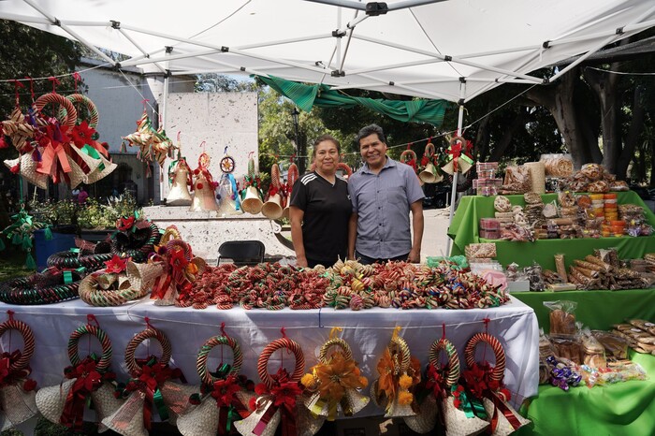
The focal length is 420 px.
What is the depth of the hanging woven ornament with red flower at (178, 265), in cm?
219.9
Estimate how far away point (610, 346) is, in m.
2.64
